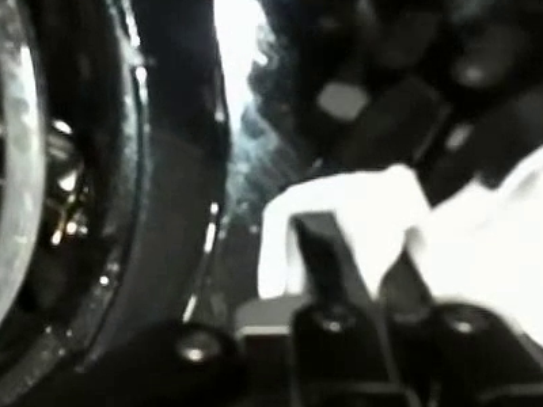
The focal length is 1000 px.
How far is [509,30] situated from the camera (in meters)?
0.157

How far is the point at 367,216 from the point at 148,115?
41 millimetres

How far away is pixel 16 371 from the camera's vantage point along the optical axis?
8.03 inches

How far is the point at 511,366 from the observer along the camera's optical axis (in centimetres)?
12.3

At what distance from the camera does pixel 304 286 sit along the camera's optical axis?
0.484ft

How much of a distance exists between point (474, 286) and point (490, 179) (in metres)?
0.021

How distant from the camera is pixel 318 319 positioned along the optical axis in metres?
0.131

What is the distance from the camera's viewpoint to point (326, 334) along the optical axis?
128mm

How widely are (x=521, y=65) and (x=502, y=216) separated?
2.4 cm

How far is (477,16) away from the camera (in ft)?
0.516

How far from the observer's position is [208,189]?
17.9cm

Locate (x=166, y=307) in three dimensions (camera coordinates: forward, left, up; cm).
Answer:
(19.2, 2.1, -2.0)

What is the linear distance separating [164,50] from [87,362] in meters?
0.069

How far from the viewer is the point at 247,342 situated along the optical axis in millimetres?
132

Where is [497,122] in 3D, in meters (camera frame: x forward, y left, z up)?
(0.166, -0.036, 0.013)

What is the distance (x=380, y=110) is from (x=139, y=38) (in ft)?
0.137

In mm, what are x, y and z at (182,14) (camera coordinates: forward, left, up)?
(164, 15, 31)

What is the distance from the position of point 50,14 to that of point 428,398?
0.282ft
